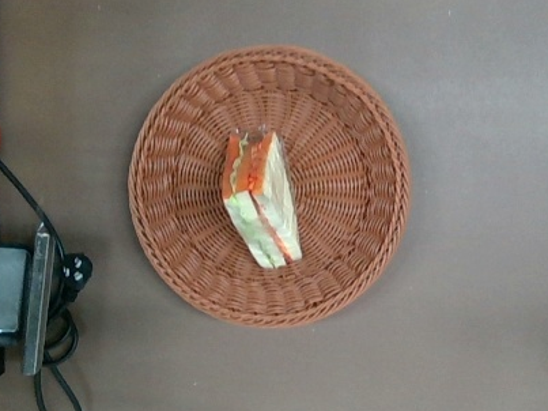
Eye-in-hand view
the basket @ 176,218 width (real) - 29 cm.
less depth (the sandwich @ 261,199 vs the basket @ 176,218) - The sandwich.
